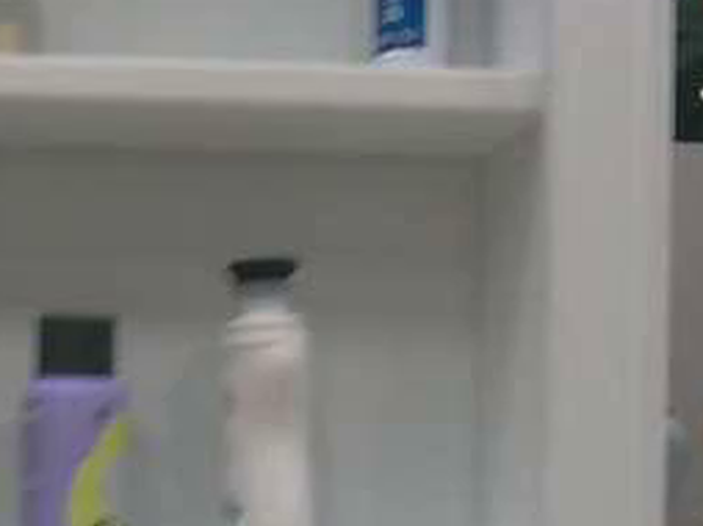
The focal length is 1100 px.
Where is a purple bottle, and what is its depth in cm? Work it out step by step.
Pixel: (73, 422)
Edge pixels: (23, 460), (123, 460)
Size in pixels = 123 - 23 = 100 px
Actual size: about 4.2 cm
Depth = focal length * actual size / size in pixels = 1100 * 4.2 / 100 = 46.2 cm
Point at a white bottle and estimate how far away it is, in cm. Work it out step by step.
Pixel: (269, 488)
Edge pixels: (228, 429), (309, 428)
Size in pixels = sqrt((309 - 228)^2 + (429 - 428)^2) = 81 px
Actual size: about 3.5 cm
Depth = focal length * actual size / size in pixels = 1100 * 3.5 / 81 = 47.5 cm
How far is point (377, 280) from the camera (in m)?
0.545
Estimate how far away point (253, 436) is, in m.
0.476
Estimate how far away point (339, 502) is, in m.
0.548
